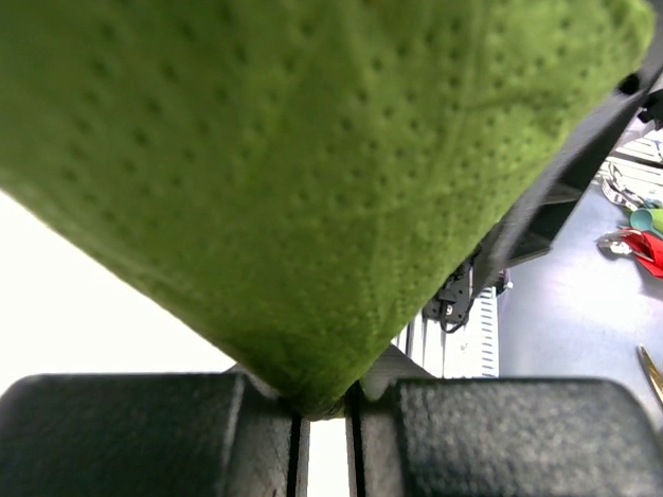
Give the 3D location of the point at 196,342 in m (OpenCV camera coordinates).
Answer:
(-0.180, 0.125, 0.548)

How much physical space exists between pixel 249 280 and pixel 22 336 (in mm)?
603

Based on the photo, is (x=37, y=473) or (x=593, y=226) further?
(x=593, y=226)

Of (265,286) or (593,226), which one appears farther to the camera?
(593,226)

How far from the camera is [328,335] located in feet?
0.241

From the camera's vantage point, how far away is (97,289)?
0.561 m

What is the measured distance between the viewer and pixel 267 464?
0.041 m

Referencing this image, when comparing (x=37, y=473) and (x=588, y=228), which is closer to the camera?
(x=37, y=473)

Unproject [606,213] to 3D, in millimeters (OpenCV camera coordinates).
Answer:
(524, -67, 781)

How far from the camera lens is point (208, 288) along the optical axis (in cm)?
6.1

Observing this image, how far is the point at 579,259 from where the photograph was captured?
71.8cm

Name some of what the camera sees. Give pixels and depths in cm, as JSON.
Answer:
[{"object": "napkin", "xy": [308, 185], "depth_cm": 5.6}]

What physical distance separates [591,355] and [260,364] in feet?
2.326

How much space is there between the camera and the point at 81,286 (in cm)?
56.0

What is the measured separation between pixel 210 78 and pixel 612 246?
2.837 feet

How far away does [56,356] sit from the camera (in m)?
0.513

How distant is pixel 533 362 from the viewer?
0.611m

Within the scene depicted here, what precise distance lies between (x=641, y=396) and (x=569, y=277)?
203 mm
